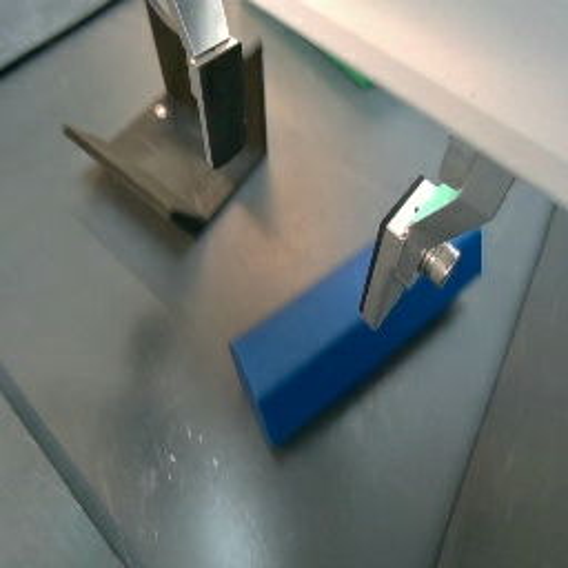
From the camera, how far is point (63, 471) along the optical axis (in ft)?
0.628

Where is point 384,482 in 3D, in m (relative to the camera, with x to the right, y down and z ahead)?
(0.057, 0.079, 0.183)

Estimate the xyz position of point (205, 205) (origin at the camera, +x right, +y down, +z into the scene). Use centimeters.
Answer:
(-5.6, -4.5, 26.6)

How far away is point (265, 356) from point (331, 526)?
7.5cm

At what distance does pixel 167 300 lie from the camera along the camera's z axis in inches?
9.34

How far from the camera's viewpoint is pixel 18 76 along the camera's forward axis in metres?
0.364

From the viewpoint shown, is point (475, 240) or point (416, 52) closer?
point (416, 52)

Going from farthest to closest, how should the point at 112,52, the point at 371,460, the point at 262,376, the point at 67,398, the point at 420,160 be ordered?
the point at 112,52, the point at 420,160, the point at 67,398, the point at 371,460, the point at 262,376

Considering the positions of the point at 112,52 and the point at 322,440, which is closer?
the point at 322,440

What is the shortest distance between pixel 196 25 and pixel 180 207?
126 millimetres

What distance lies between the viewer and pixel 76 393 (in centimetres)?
21.1

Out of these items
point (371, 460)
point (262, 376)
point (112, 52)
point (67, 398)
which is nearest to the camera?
point (262, 376)

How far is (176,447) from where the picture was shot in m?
0.195

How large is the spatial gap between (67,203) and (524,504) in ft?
1.091

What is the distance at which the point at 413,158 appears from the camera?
0.290 meters

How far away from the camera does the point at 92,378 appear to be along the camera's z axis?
8.45 inches

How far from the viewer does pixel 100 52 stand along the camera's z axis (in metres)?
0.381

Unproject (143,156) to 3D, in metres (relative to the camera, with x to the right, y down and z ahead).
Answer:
(-0.114, -0.081, 0.293)

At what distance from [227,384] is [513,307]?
189 mm

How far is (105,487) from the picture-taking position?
0.614 feet

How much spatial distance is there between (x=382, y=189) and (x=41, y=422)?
264 millimetres

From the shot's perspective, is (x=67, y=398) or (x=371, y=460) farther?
(x=67, y=398)

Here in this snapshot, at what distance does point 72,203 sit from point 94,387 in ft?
0.431
